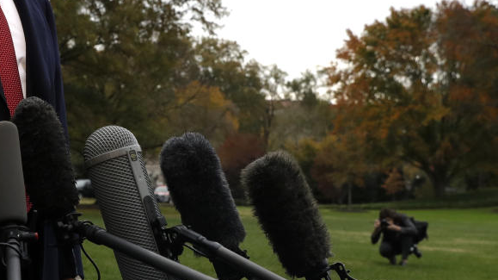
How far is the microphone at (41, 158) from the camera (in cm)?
208.2
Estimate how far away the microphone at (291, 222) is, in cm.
238.5
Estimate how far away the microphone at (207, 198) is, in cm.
233.0
